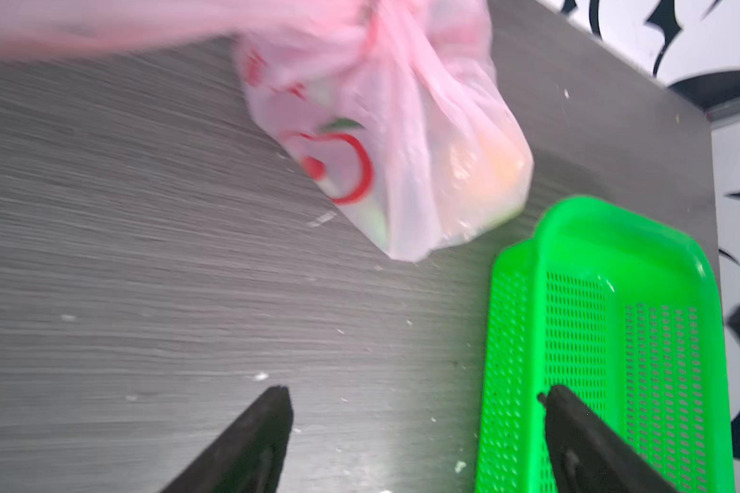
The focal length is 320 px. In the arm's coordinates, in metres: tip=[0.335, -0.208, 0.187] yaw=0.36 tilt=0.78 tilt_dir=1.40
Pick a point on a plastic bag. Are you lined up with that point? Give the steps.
Plastic bag: pixel (365, 66)
Spot straight below the gripper: (307, 334)
Offset right in the image: about 0.006 m
Offset up in the image: about 0.152 m
Image right, in the arm's axes = (cos(yaw), sin(yaw)) = (cos(0.36), sin(0.36)) = (0.936, 0.352)
Image up, in the arm's axes = (-sin(yaw), cos(yaw)) = (-0.352, 0.936)
Move = offset right * image right + offset up * image up = 0.006 * (0.936, 0.352) + 0.152 * (-0.352, 0.936) = (-0.048, 0.144) m
New position = tip + move = (0.335, -0.208) + (-0.048, 0.144) = (0.287, -0.064) m
Distance to move = sqrt((-0.048)^2 + 0.144^2) = 0.152 m
Lined up (within 0.02 m)? 0.152 >= 0.02, so no
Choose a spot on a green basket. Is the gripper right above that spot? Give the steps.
Green basket: pixel (607, 320)
Spot straight below the gripper: (307, 334)
Offset right in the image: about 0.361 m
Offset up in the image: about -0.004 m
Image right, in the arm's axes = (cos(yaw), sin(yaw)) = (cos(0.36), sin(0.36)) = (0.936, 0.352)
Image up, in the arm's axes = (-sin(yaw), cos(yaw)) = (-0.352, 0.936)
Move = offset right * image right + offset up * image up = 0.361 * (0.936, 0.352) + (-0.004) * (-0.352, 0.936) = (0.339, 0.123) m
New position = tip + move = (0.335, -0.208) + (0.339, 0.123) = (0.674, -0.085) m
Distance to move = sqrt(0.339^2 + 0.123^2) = 0.361 m
Lined up (within 0.02 m)? 0.361 >= 0.02, so no
